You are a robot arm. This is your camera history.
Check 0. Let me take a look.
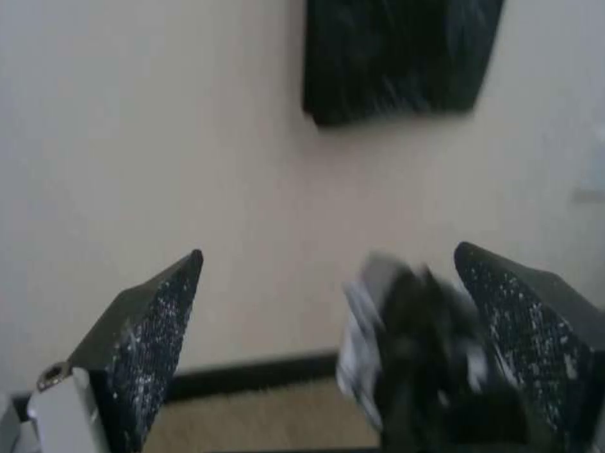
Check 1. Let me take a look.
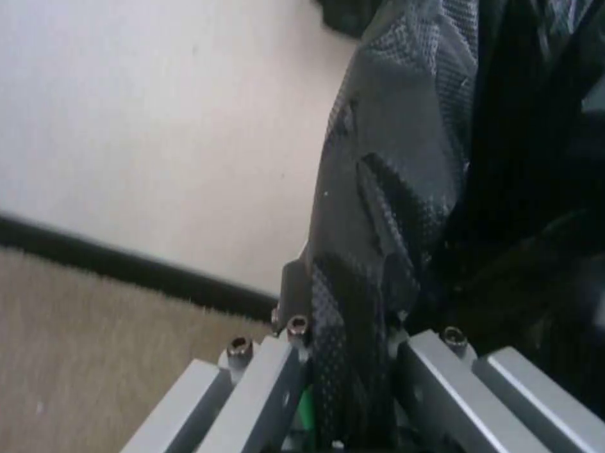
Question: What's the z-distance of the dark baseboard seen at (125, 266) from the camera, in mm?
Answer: 523 millimetres

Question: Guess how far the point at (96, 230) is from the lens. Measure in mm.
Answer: 490 millimetres

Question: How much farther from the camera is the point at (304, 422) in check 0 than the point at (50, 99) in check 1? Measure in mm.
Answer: 190 millimetres

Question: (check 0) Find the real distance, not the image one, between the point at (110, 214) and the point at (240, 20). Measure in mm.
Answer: 234 millimetres

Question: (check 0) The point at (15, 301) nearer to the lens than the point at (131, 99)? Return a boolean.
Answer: False

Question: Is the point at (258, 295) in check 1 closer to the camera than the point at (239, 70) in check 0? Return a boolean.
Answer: False

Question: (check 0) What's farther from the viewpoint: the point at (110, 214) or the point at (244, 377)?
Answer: The point at (244, 377)

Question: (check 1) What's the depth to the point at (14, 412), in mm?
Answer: 386 millimetres

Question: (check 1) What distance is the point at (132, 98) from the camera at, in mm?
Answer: 384 millimetres

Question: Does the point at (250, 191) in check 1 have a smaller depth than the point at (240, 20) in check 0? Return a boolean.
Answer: False

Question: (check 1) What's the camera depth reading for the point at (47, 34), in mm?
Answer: 342 millimetres

